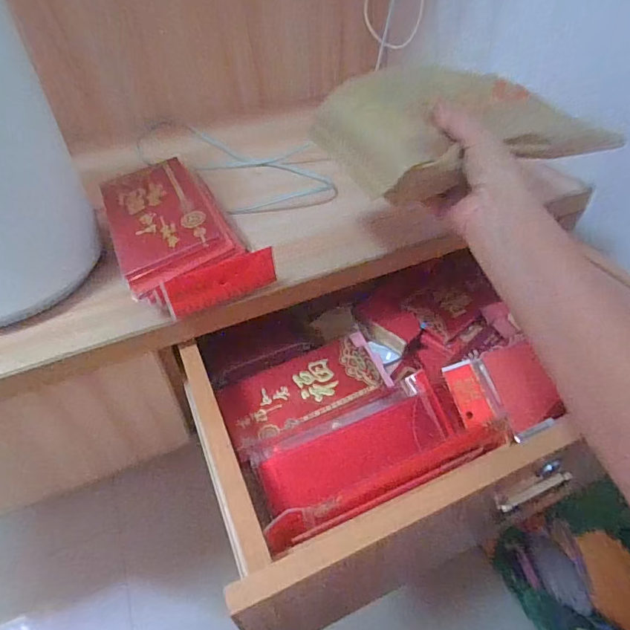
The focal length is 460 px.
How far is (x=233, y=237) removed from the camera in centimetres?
40.8

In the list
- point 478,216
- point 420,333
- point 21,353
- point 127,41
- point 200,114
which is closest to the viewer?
point 478,216

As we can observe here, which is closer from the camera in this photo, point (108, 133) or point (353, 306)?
point (353, 306)

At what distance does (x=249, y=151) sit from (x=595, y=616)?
96.1 centimetres

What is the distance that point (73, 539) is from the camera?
1.193m

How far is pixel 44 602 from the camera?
1.154 m

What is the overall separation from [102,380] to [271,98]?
0.596m

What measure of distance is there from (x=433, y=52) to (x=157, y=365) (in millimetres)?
651

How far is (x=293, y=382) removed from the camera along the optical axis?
1.665ft

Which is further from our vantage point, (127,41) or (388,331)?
(127,41)

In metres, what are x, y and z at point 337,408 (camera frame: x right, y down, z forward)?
(0.024, 0.099, 0.485)

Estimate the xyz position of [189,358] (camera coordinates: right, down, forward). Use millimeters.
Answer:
(-116, 40, 418)

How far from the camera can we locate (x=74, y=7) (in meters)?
0.624

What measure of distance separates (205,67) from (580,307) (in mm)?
693

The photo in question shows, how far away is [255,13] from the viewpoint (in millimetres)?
727

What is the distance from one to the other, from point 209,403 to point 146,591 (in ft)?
2.901

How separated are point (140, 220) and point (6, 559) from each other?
3.807 feet

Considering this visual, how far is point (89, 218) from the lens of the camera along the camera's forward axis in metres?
0.443

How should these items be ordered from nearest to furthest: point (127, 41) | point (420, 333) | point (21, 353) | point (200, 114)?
point (21, 353) < point (420, 333) < point (127, 41) < point (200, 114)

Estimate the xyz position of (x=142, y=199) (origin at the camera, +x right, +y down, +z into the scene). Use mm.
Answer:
(-171, -115, 452)

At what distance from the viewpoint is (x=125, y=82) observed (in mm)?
697

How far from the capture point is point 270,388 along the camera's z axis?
50.4 cm

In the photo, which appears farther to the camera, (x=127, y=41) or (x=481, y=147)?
(x=127, y=41)
